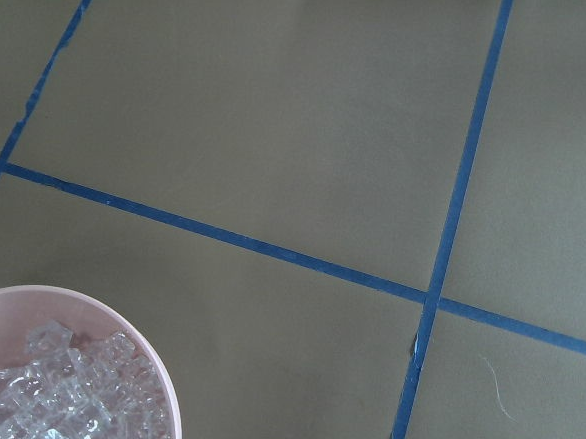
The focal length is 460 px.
Question: Could you estimate how far point 404,391 is from the camera? [meters]
Answer: Roughly 0.356 m from the viewpoint.

Question: Point 381,342 and point 401,50: how much farther off is the second one? [meters]
Answer: 0.071 m farther.

Question: delta depth point 400,8 vs point 507,227? [meters]
Answer: Point 400,8 is farther by 0.063 m.

